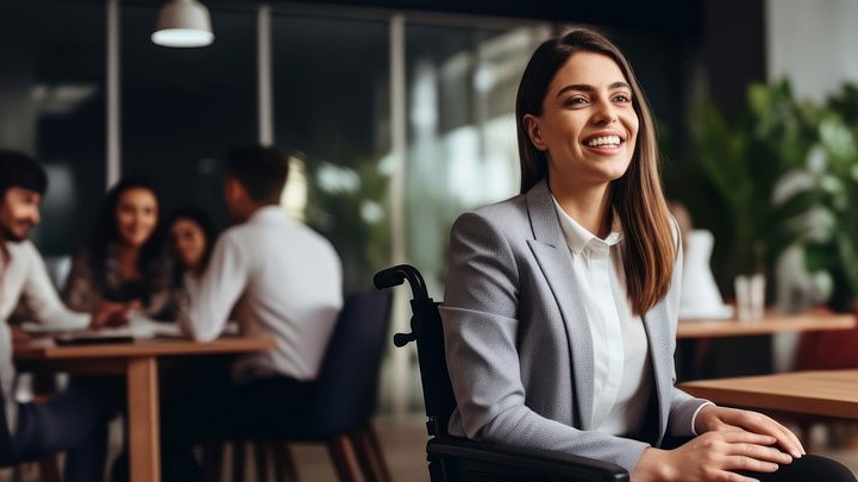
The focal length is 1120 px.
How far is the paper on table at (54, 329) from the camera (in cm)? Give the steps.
Endpoints: (20, 327), (89, 327)
True size ≈ 25.0 cm
Size in the image = 89 − 20 = 69 px
Distance from the camera = focal length × true size ÷ size in the image = 1120 × 25.0 ÷ 69 = 405.8 cm
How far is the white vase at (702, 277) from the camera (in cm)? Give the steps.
Endpoints: (706, 230), (705, 319)
True size ≈ 36.3 cm
Size in the image = √((706 − 705)² + (319 − 230)²) = 89 px
Distance from the camera = focal length × true size ÷ size in the image = 1120 × 36.3 ÷ 89 = 456.8 cm
